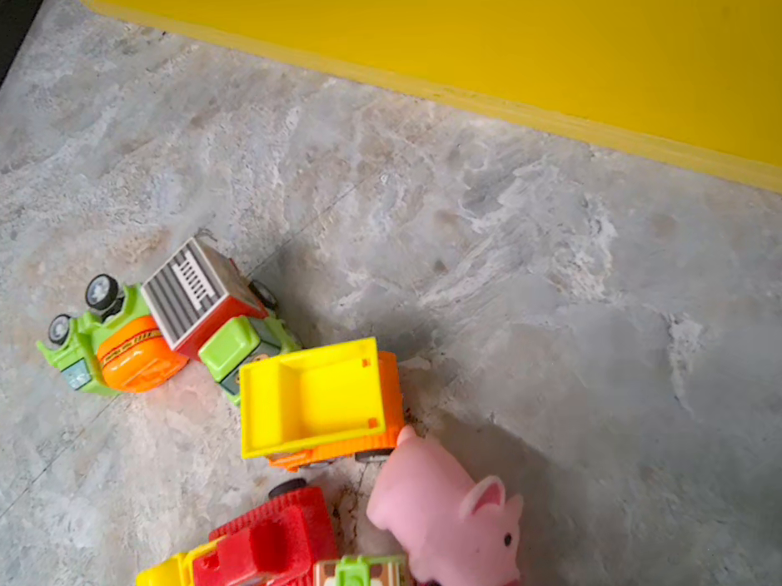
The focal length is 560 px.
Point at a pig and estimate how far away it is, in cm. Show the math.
Pixel: (449, 515)
Opposite edges: (374, 485), (516, 567)
Size in pixels = √((516 - 374)² + (567 - 485)²) = 164 px
True size ≈ 3.9 cm
Depth = focal length · true size / size in pixels = 560 · 3.9 / 164 = 13.3 cm
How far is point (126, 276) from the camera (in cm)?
24.3
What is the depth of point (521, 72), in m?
0.189
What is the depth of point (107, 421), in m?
0.223
